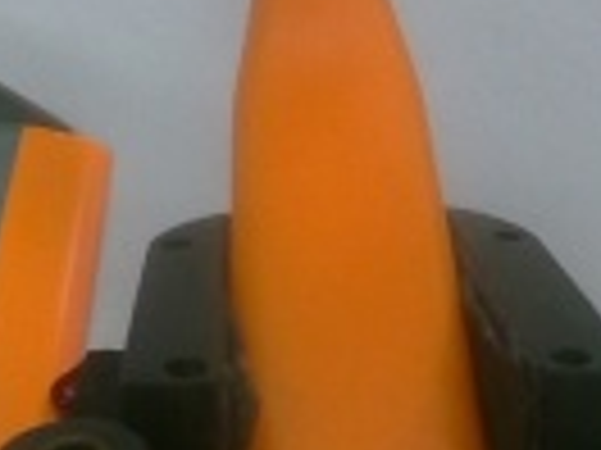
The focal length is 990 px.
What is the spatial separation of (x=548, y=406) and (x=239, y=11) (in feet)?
0.505

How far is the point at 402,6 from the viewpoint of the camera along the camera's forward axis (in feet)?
0.723

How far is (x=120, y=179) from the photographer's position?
0.184 meters

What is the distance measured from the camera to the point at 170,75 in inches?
7.92

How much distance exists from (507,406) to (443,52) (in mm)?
142

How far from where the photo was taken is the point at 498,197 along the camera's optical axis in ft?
0.623

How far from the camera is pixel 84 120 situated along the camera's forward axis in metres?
0.192

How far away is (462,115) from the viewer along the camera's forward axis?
20.2 centimetres

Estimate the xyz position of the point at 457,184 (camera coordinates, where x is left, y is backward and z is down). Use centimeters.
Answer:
(-3.0, -19.1, -0.8)

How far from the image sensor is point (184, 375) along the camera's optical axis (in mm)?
81

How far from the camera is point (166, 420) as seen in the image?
0.077 metres

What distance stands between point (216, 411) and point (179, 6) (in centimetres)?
15.2

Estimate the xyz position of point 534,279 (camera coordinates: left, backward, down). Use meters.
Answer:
(-0.022, -0.093, 0.005)
